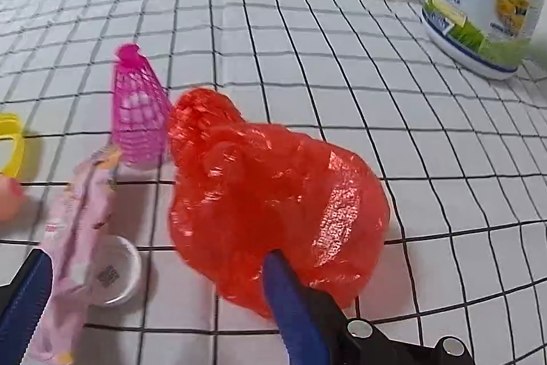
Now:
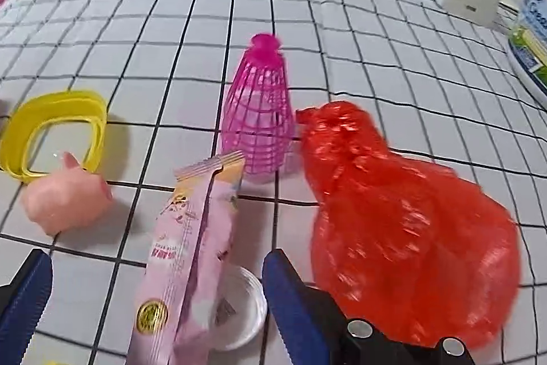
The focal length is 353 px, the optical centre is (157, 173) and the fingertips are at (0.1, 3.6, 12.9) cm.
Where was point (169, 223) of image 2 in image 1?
[58, 205]
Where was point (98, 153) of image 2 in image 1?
[18, 162]
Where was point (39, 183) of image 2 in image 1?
out of view
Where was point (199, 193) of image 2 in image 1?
[82, 180]
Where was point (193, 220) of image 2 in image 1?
[74, 200]
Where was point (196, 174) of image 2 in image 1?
[85, 167]
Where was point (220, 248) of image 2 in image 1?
[94, 220]
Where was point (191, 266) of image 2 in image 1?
[70, 235]
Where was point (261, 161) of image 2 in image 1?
[140, 151]
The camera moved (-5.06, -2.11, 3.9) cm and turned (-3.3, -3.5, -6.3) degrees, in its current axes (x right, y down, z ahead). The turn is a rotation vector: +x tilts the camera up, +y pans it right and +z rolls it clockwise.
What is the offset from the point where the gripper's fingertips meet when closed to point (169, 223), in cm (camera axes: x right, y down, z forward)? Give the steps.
Same point in image 1: (58, 205)
Lens distortion: small
Without the rotation = (58, 205) rotated by (3.3, 3.5, 6.3) degrees = (79, 175)
Parallax in x = 79 - 169 = -90 px
Pixels from centre = 79 - 157 = -78 px
Depth = (focal length · move right - pixels from centre · move ahead) / parallax = (353 · (-5.06) - (-78) · 3.9) / (-90) = (-1786.18 - (-304.2)) / (-90) = -1481.98 / (-90) = 16.5 cm
Right of the camera = (x - centre x) · depth / focal length = (169 - 157) · 16.5 / 353 = 0.6 cm
Down from the camera = (y - centre y) · depth / focal length = (223 - 173) · 16.5 / 353 = 2.3 cm
Offset = (right, down, depth) - fingertips = (0.6, 2.3, 16.5) - (0.1, 3.6, 12.9) = (0.5, -1.3, 3.6) cm
Between the fingers? no
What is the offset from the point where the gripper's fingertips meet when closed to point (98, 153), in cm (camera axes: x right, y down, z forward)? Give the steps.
Same point in image 1: (18, 162)
Lens distortion: too large to triangulate
Estimated depth ≈ 20.1 cm
Right of the camera = (x - centre x) · depth / focal length = (98 - 157) · 20.1 / 353 = -3.4 cm
Down from the camera = (y - centre y) · depth / focal length = (153 - 173) · 20.1 / 353 = -1.1 cm
Offset = (right, down, depth) - fingertips = (-3.4, -1.1, 20.1) - (0.1, 3.6, 12.9) = (-3.5, -4.7, 7.2) cm
Between the fingers? no
